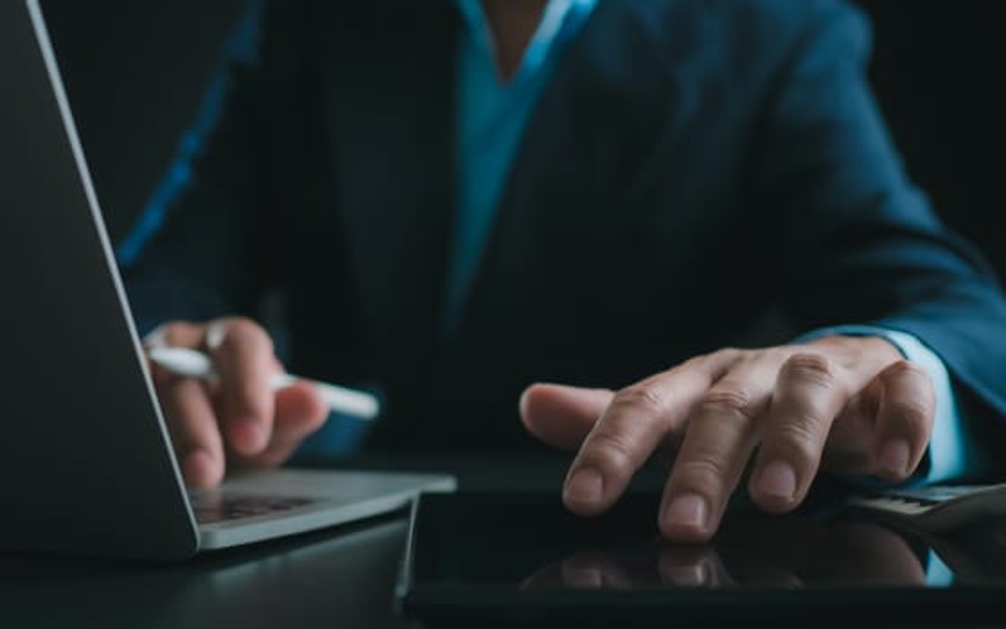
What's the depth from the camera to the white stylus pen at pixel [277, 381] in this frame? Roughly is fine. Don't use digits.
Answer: Eighty centimetres
